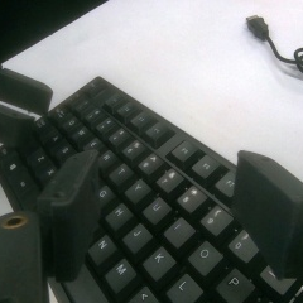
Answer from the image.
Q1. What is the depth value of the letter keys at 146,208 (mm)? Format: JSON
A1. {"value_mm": 163}

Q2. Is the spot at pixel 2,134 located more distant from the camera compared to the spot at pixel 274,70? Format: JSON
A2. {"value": false}

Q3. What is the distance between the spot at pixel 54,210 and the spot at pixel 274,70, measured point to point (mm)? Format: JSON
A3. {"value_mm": 243}

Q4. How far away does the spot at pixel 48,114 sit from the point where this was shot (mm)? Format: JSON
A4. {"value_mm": 251}

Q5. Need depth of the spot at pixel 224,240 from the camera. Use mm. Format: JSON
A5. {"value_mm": 143}

